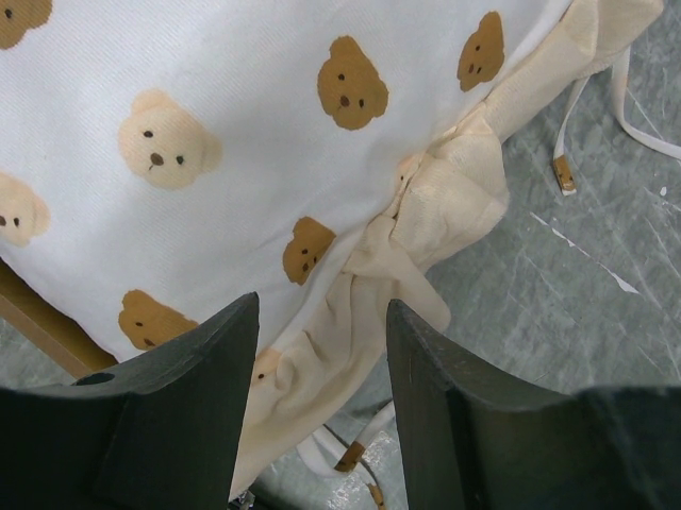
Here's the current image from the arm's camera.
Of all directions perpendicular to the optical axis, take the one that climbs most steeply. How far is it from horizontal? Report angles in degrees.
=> ~6 deg
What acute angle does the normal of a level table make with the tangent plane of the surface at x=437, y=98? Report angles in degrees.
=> ~33 deg
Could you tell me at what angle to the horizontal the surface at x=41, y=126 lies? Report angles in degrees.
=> ~23 deg
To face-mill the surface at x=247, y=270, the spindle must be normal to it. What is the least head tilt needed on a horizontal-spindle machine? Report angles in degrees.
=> ~61 deg
